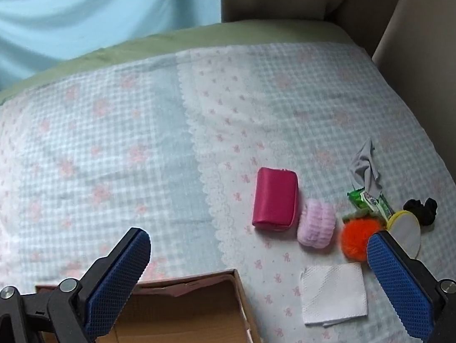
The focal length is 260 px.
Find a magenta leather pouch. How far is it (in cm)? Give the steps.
Pixel: (277, 191)
Edges: (273, 230), (280, 170)
Apparent size = √((280 − 273)² + (230 − 170)²) = 60 px
Actual size ≈ 10.2 cm
Distance from the camera = focal length × actual size / apparent size = 260 × 10.2 / 60 = 44.2 cm
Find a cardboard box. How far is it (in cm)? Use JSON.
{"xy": [184, 341], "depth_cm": 31.8}
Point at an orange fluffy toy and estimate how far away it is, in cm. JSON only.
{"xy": [356, 233], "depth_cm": 38.4}
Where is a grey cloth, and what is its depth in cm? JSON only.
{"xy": [365, 174], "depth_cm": 46.1}
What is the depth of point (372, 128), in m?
0.55
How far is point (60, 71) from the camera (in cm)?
53.9
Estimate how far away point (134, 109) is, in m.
0.51
